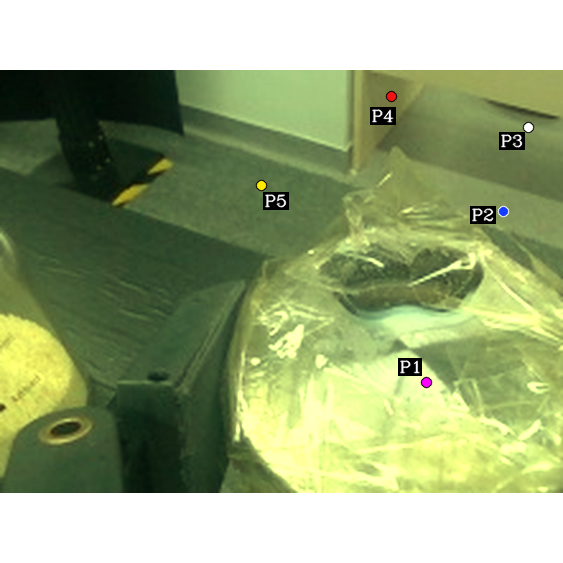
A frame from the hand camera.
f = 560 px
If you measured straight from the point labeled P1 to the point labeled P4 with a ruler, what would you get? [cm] 189 centimeters
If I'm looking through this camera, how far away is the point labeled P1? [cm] 8 centimeters
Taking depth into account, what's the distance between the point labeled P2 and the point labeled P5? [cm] 75 centimeters
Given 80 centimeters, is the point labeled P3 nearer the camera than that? no
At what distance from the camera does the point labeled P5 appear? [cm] 177 centimeters
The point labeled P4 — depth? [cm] 183 centimeters
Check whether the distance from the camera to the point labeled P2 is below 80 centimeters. no
